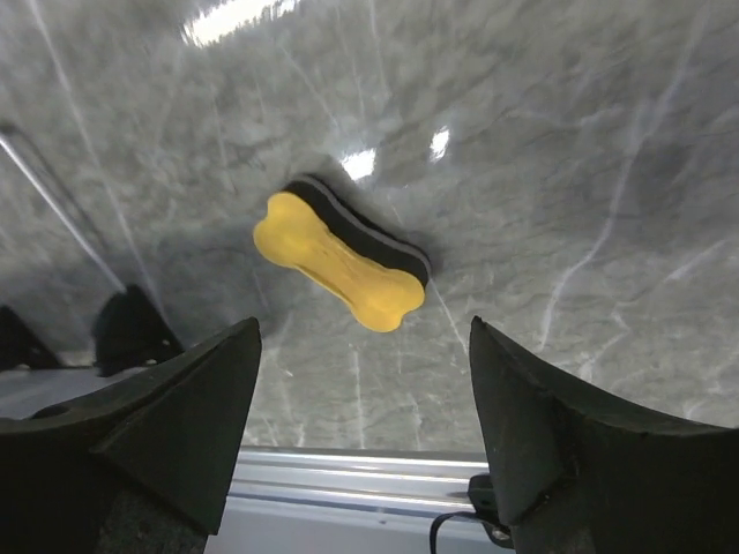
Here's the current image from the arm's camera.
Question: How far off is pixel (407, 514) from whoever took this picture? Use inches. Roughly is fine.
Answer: 13 inches

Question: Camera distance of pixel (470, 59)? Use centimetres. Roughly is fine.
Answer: 14 centimetres

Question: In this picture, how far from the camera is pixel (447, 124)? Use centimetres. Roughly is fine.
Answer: 16 centimetres

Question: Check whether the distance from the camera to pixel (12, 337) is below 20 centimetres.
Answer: no

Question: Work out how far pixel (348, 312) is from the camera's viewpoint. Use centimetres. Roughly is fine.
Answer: 23 centimetres

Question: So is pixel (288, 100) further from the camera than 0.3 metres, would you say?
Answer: no

